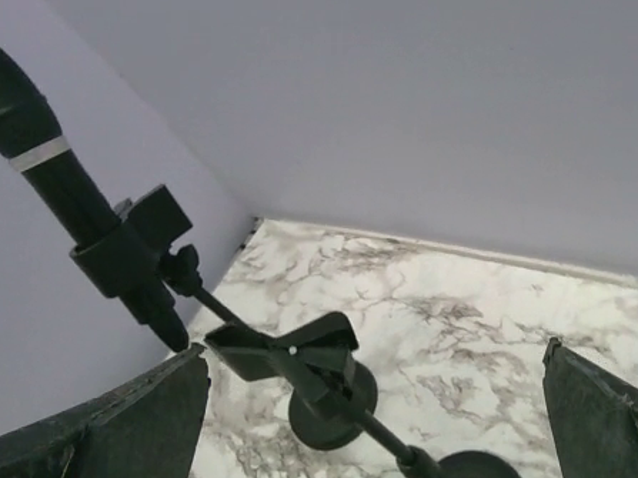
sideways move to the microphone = left: 22.9 cm
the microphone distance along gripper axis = 22.0 cm
